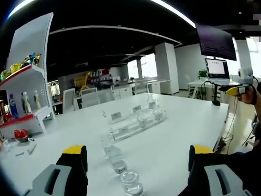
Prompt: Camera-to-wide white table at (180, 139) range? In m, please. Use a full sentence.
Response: The camera sees the wide white table at (180, 139) at a depth of 0.347m.

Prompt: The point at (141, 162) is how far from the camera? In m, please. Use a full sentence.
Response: Relative to the camera, the point at (141, 162) sits at a depth of 0.270m.

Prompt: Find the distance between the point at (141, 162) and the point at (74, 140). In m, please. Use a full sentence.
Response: The point at (141, 162) and the point at (74, 140) are 0.380m apart.

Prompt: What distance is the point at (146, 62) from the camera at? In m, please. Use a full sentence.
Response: Seen from the camera, the point at (146, 62) lies at a depth of 5.499m.

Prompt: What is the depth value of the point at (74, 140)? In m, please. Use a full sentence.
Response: The distance from the camera to the point at (74, 140) comes out to 0.437m.

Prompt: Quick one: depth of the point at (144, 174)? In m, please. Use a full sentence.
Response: In camera coordinates, the point at (144, 174) has a depth of 0.220m.

